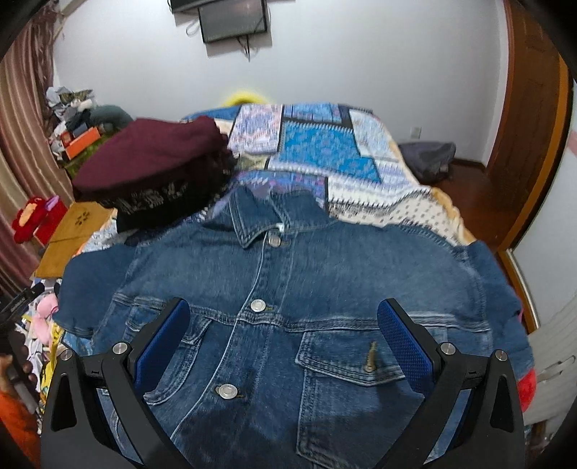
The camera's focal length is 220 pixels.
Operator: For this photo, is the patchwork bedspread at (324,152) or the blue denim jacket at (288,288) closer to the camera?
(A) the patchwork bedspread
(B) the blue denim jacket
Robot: (B)
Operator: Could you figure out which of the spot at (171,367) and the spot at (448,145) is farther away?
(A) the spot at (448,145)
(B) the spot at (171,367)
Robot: (A)
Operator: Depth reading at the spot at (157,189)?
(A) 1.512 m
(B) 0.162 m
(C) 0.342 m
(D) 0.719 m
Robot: (C)
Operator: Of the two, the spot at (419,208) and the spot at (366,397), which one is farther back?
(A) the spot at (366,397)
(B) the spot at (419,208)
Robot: (B)
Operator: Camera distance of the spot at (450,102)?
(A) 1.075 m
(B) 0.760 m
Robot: (A)
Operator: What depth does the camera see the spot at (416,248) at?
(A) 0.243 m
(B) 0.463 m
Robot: (A)
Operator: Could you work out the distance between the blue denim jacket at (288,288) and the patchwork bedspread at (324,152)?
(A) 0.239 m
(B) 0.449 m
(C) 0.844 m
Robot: (B)
